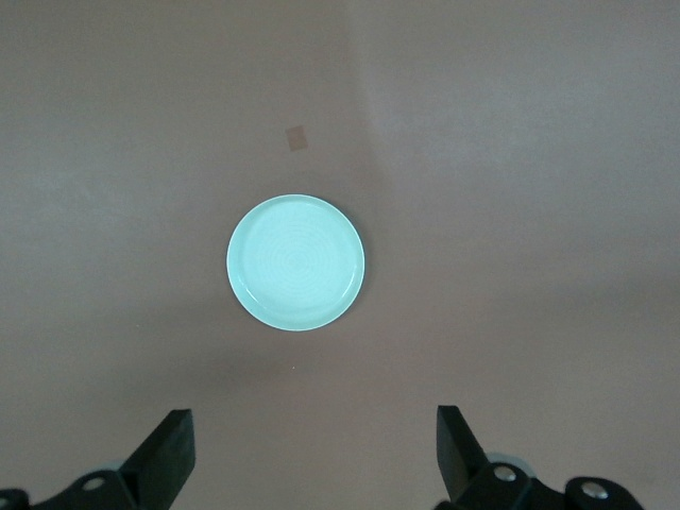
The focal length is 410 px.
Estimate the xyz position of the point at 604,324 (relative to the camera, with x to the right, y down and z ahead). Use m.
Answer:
(0.368, 0.092, 0.577)

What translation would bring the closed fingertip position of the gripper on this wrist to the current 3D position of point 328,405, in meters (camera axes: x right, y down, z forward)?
(-0.011, 0.149, 0.431)

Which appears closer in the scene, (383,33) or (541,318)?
(383,33)

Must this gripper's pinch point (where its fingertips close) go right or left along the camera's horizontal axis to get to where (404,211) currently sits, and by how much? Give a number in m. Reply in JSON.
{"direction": "right", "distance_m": 0.093}

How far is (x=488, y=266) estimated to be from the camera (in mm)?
566

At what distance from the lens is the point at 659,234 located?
55.6 cm

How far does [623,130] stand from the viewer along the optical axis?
538mm

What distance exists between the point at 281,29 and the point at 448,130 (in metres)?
0.253

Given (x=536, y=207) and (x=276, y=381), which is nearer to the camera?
(x=536, y=207)

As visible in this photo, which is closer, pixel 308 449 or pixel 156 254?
pixel 156 254

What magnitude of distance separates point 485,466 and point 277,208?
1.576 ft

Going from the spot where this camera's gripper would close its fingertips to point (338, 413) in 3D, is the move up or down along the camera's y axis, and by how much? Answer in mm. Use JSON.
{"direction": "down", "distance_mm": 162}

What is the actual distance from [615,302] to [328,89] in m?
0.491

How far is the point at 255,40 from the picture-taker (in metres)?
0.528

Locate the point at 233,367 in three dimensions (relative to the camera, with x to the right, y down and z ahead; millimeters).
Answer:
(-157, 154, 588)

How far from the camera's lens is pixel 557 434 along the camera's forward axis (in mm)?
601

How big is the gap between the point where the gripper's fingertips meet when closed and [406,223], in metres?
0.422

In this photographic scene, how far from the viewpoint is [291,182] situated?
0.553m

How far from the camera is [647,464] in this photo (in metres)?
0.607

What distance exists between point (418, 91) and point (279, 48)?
18.8cm

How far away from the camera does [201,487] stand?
61.3cm

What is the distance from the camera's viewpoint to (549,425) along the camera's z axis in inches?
23.58

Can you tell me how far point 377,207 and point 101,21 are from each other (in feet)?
1.409

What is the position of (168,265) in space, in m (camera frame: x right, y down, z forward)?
(-0.242, 0.008, 0.568)

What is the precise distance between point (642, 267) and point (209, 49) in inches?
25.65
